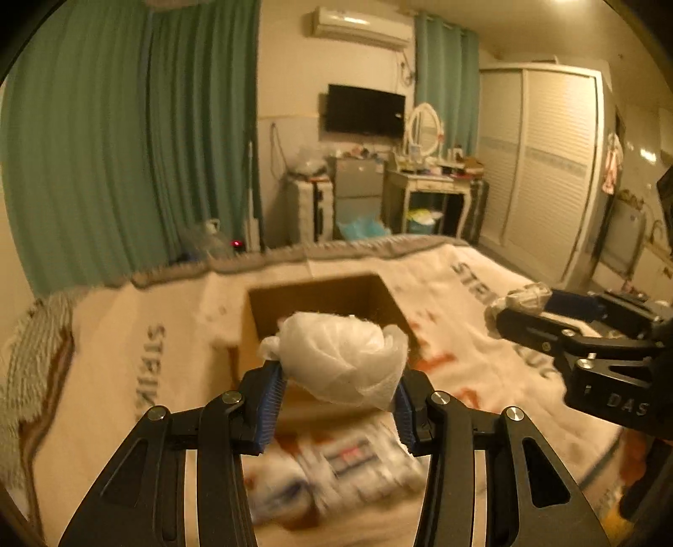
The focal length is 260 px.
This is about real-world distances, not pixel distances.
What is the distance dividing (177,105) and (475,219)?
113.33 inches

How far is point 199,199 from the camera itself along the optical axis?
74.57 inches

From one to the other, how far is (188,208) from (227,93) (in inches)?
40.18

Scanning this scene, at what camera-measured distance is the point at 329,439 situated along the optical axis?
0.30 metres

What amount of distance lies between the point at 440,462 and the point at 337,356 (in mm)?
56

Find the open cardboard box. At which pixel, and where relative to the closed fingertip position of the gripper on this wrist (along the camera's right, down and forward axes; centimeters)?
[320, 295], offset (-2.2, -1.5, 29.8)

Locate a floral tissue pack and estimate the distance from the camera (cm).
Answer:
(349,463), 22.1 cm

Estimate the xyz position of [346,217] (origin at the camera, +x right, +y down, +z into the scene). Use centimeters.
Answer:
(10.0, -49.8, 193.2)

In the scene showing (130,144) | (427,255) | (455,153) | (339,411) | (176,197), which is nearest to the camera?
(339,411)

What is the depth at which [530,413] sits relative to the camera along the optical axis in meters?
0.27

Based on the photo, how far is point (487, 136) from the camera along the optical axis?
2058mm

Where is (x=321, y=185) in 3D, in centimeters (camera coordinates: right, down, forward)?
(-8.1, -67.6, 172.2)

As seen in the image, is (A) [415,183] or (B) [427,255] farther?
(A) [415,183]

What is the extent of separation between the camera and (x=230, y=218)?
209.4cm

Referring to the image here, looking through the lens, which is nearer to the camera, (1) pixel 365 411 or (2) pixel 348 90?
(1) pixel 365 411

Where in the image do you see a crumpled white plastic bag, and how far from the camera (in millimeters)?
(341, 362), 95 millimeters

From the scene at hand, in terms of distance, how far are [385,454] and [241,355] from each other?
0.20 m

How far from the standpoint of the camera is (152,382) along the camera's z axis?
1.130 ft

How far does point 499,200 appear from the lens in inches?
84.57

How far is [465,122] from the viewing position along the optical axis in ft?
6.78
